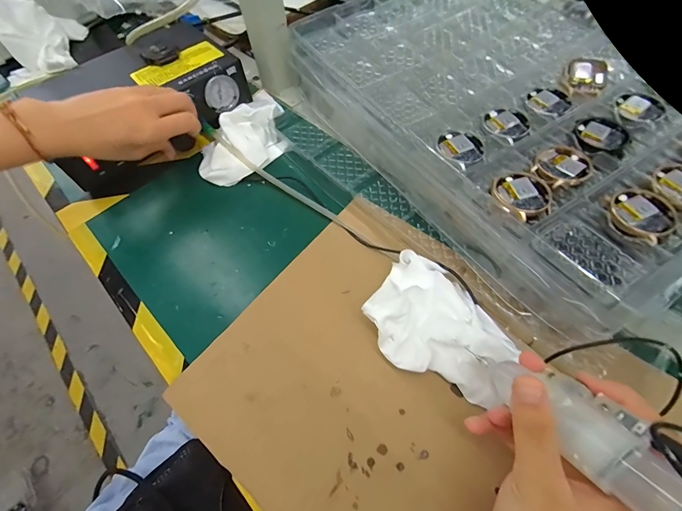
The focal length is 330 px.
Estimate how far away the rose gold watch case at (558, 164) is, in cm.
28.5
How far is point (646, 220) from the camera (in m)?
0.251
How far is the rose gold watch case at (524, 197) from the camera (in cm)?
26.7
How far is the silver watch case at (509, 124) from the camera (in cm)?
31.2
